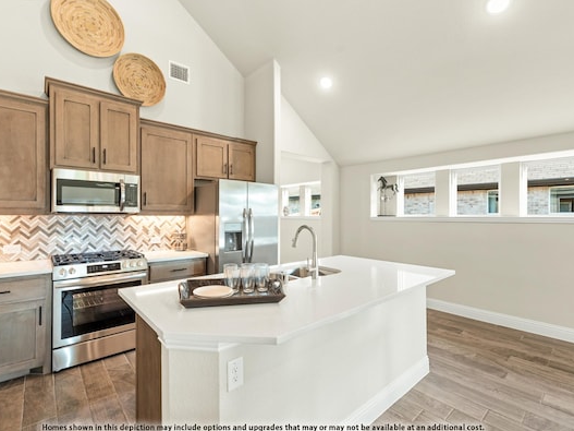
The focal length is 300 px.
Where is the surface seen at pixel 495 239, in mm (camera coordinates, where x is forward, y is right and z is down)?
(3813, 2456, 284)

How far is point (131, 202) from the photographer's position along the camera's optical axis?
292 centimetres

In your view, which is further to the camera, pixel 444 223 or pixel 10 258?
pixel 444 223

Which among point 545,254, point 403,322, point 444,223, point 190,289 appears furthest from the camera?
point 444,223

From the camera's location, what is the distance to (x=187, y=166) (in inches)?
137

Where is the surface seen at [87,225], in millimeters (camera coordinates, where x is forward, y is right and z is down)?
(3039, -2118, 103)

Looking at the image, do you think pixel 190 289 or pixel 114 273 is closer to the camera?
pixel 190 289

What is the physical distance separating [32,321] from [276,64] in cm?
373

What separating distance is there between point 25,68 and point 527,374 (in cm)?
518

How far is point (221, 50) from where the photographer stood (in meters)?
4.10

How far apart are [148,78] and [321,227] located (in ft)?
11.5

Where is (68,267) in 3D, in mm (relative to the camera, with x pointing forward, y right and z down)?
(2371, -1823, 434)

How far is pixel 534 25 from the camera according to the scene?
256 centimetres

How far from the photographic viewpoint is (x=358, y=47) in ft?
10.9

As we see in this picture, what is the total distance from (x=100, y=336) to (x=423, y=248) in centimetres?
403

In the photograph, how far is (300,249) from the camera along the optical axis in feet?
20.4

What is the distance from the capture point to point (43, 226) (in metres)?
2.76

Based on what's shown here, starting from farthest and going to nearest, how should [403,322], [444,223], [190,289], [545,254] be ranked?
[444,223] > [545,254] > [403,322] > [190,289]

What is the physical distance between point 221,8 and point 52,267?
3320mm

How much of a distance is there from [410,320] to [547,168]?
8.92 feet

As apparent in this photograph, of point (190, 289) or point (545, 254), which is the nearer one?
point (190, 289)

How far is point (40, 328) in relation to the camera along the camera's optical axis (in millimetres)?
2283

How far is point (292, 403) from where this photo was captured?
153cm
